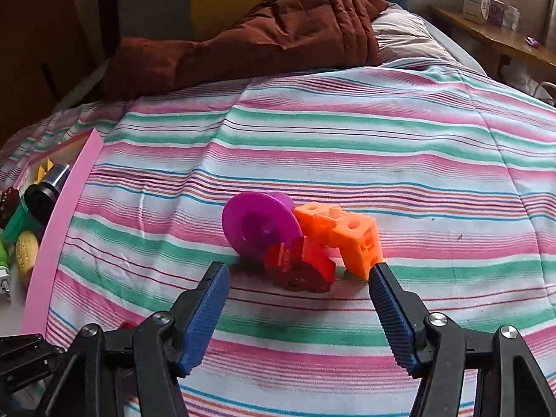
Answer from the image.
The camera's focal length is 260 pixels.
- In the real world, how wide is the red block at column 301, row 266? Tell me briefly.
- In reality, the red block at column 301, row 266 is 4.3 cm wide.
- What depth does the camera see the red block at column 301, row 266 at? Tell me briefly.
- Along the camera's viewing axis, the red block at column 301, row 266 is 14.0 cm out.
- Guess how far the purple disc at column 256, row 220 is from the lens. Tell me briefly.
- The depth of the purple disc at column 256, row 220 is 16.2 cm.
